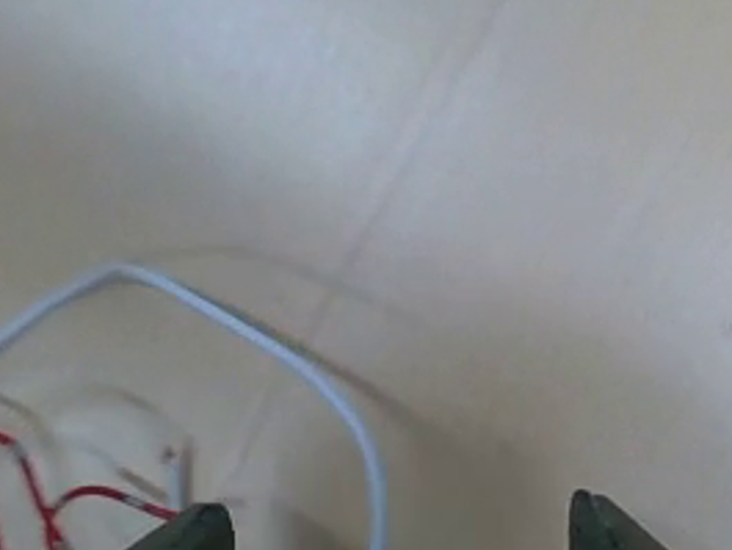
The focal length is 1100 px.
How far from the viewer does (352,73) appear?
0.580 feet

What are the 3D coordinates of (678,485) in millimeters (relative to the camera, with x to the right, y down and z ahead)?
(50, 33, 169)

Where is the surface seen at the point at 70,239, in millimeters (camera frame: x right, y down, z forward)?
(-48, -5, 182)

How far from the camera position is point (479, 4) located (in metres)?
0.174

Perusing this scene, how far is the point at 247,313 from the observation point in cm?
17.8

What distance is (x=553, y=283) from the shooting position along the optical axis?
0.172 metres

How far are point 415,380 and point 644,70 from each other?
0.060m

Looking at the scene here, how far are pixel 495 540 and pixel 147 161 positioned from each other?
8.3 cm

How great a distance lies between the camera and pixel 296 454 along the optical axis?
177 millimetres

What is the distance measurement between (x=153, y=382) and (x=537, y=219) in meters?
0.067

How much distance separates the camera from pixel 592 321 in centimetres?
17.1

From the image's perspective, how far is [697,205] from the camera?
0.170m

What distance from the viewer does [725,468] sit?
168 millimetres

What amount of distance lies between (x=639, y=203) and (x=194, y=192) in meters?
0.071

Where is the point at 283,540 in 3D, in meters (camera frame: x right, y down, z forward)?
(-0.013, 0.043, 0.177)

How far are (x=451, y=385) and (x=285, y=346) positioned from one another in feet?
0.090

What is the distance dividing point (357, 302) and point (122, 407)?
4.2 cm

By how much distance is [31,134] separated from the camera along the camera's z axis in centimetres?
18.3
